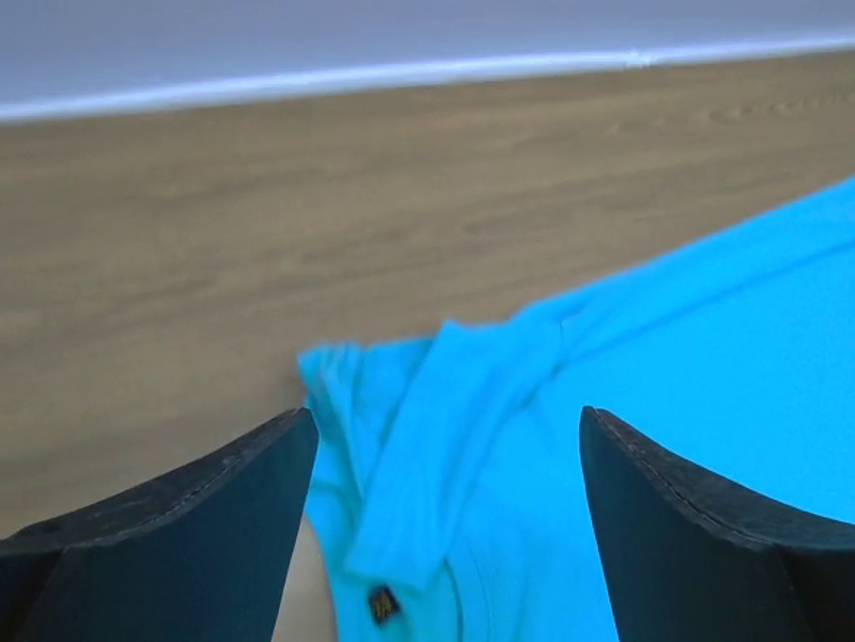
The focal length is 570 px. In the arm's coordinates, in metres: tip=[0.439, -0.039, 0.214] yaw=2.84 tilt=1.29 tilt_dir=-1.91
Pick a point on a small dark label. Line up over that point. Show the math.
Small dark label: at (382, 602)
Where the gripper would land: (408, 516)
Offset right in the image ≈ -0.013 m
Offset up in the image ≈ -0.046 m
Image right, in the arm's axes = (cos(yaw), sin(yaw)) = (cos(2.84), sin(2.84)) = (-0.955, 0.297)
Image up, in the arm's axes = (-sin(yaw), cos(yaw)) = (-0.297, -0.955)
Move = offset right × image right + offset up × image up = -0.013 × (-0.955, 0.297) + (-0.046) × (-0.297, -0.955) = (0.026, 0.040) m
Target = tip + move = (0.439, -0.039) + (0.026, 0.040) = (0.465, 0.001) m
Length of the move = √(0.026² + 0.040²) = 0.048 m
Lined up already (within 0.02 m)? 0.048 ≥ 0.02, so no
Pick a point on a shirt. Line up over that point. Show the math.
Shirt: at (726, 363)
Where the gripper would land: (408, 516)
Offset right in the image ≈ 0.225 m
Offset up in the image ≈ 0.111 m
Image right, in the arm's axes = (cos(yaw), sin(yaw)) = (cos(2.84), sin(2.84)) = (-0.955, 0.297)
Image up, in the arm's axes = (-sin(yaw), cos(yaw)) = (-0.297, -0.955)
Move = offset right × image right + offset up × image up = 0.225 × (-0.955, 0.297) + 0.111 × (-0.297, -0.955) = (-0.248, -0.039) m
Target = tip + move = (0.439, -0.039) + (-0.248, -0.039) = (0.191, -0.078) m
Length of the move = √((-0.248)² + (-0.039)²) = 0.251 m
Lined up already (within 0.02 m)? 0.251 ≥ 0.02, so no
